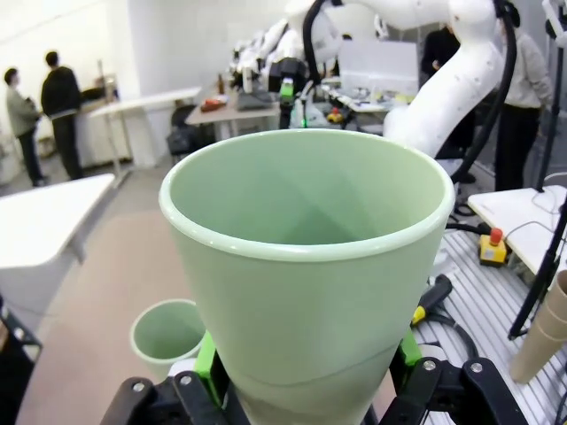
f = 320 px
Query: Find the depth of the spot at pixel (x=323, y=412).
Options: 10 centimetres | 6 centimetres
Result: 10 centimetres
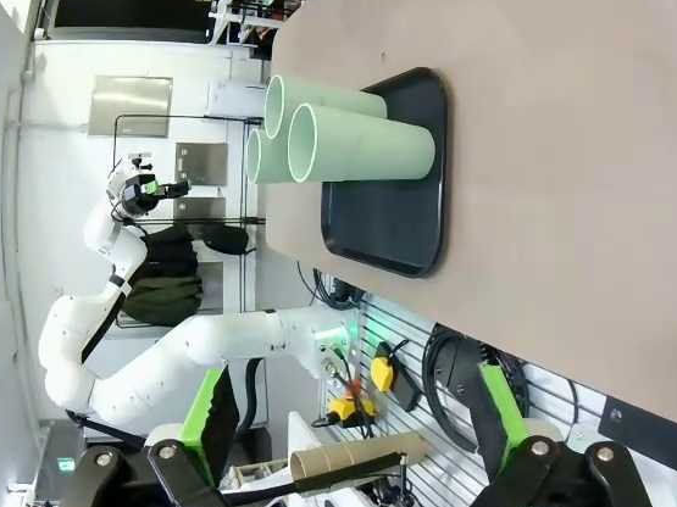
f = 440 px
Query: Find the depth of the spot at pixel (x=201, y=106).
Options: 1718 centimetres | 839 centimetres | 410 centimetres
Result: 410 centimetres
